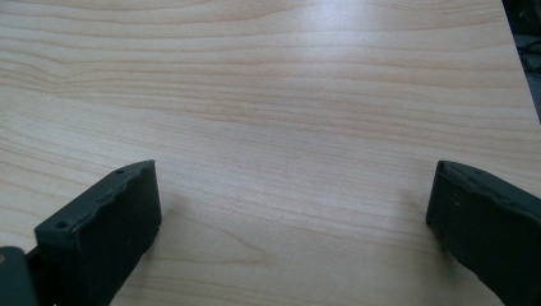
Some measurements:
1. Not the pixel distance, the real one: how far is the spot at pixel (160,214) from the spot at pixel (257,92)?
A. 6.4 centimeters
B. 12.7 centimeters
A
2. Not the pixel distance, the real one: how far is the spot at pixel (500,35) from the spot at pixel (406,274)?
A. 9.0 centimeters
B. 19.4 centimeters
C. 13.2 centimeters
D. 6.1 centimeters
C
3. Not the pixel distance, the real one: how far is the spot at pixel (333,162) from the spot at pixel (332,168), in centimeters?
0.3 centimeters.
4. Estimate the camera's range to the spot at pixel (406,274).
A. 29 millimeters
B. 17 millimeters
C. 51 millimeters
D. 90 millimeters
D
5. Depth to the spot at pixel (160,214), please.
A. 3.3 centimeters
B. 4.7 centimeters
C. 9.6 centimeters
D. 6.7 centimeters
C
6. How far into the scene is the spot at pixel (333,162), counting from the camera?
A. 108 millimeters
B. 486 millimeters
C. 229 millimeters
A
